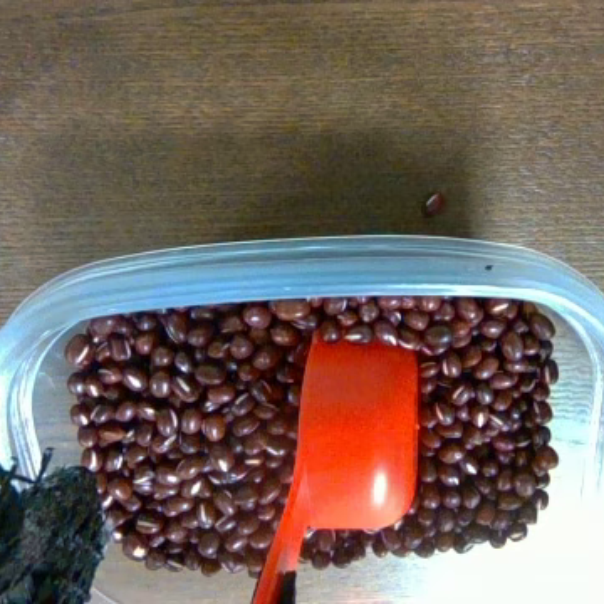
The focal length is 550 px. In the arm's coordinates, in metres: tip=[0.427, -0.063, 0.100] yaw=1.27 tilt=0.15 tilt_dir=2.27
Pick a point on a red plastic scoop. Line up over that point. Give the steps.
Red plastic scoop: pixel (358, 438)
Going straight down, the gripper lands at: (354, 383)
Gap right in the image ≈ 0.001 m
Gap up in the image ≈ -0.013 m
Image right, in the arm's axes = (cos(yaw), sin(yaw)) = (cos(1.27), sin(1.27)) = (0.296, 0.955)
Image up, in the arm's axes = (-sin(yaw), cos(yaw)) = (-0.955, 0.296)
Move = gap right * image right + gap up * image up = 0.001 * (0.296, 0.955) + (-0.013) * (-0.955, 0.296) = (0.013, -0.003) m
Goal = tip + move = (0.427, -0.063) + (0.013, -0.003) = (0.440, -0.066) m
Distance to move = sqrt(0.013^2 + (-0.003)^2) = 0.013 m
Lined up before moving (within 0.02 m)? 0.013 < 0.02, so yes
